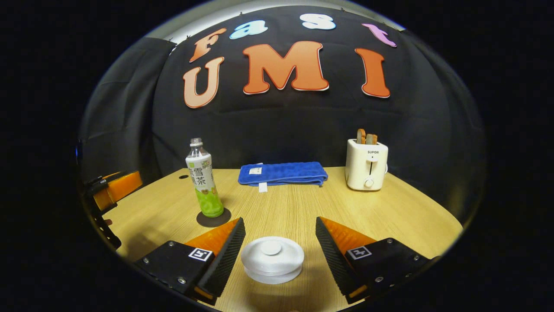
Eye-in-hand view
Kindly provide the distance between the spot at pixel 355,237 and the dark round coaster seen at 213,221. Tell me briefly. I'd say 0.33 m.
Is the dark round coaster seen at 213,221 more distant from the camera than 0.16 m? Yes or no? yes
I'm checking: the white toaster seen at 367,164 further than 0.24 m from the camera? Yes or no? yes
